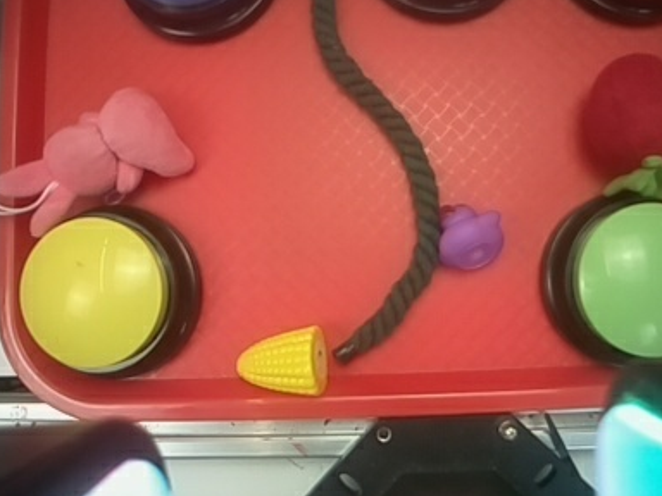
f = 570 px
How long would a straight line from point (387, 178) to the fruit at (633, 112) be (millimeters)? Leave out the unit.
121

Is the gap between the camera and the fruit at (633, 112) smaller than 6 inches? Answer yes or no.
no

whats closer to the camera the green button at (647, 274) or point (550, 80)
green button at (647, 274)

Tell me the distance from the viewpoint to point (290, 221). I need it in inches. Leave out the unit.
12

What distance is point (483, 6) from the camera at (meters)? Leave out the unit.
0.29

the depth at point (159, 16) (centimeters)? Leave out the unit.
29

